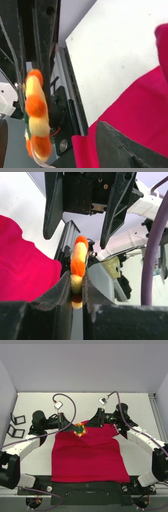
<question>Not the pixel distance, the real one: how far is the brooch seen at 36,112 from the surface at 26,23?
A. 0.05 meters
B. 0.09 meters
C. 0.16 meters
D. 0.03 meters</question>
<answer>B</answer>
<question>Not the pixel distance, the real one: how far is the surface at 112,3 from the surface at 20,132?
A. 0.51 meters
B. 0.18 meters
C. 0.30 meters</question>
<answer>A</answer>
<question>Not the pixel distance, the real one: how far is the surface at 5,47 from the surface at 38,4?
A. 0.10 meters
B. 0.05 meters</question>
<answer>B</answer>
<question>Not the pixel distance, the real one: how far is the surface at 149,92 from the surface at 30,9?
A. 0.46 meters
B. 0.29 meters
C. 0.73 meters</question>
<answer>B</answer>
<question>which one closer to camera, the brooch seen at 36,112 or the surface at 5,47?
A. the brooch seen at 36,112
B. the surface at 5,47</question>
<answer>A</answer>
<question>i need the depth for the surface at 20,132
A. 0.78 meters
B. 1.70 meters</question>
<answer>A</answer>
